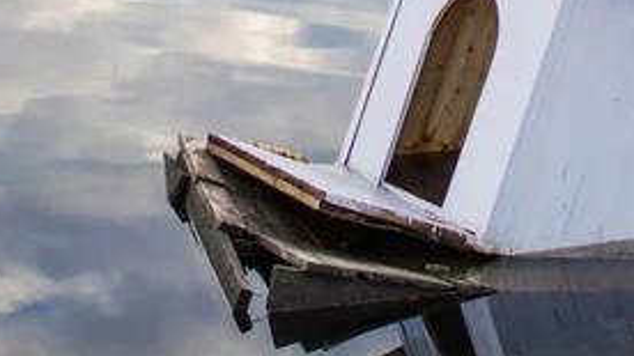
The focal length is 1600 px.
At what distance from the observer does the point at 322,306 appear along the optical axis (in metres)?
9.06

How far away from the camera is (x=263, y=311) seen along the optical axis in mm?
9106

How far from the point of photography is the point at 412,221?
935cm

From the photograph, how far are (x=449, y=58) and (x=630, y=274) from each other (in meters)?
2.65

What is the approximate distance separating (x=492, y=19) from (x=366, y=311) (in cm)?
331

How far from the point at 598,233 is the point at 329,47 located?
19.0 feet

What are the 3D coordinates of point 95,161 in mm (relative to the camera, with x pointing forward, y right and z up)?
(11629, -1596, 116)

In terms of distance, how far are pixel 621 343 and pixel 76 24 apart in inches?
329

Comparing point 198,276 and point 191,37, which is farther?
point 191,37

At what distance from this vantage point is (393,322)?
9009 mm

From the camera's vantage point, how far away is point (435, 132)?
12019mm

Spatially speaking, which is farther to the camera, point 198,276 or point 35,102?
point 35,102

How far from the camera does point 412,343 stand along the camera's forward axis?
8788 millimetres

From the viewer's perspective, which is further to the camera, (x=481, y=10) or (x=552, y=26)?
(x=481, y=10)

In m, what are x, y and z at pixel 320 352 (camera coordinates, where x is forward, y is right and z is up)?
(8.64, 0.02, -0.94)

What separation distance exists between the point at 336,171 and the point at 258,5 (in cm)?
681

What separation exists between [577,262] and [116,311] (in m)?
2.88

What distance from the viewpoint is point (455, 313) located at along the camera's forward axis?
9128 mm

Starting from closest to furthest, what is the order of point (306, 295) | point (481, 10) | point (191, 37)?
1. point (306, 295)
2. point (481, 10)
3. point (191, 37)

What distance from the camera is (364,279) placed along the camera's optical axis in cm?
906

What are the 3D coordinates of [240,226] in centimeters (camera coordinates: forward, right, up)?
(941, -45, -28)

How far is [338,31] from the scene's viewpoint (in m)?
16.0

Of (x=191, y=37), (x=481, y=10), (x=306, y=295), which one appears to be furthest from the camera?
(x=191, y=37)
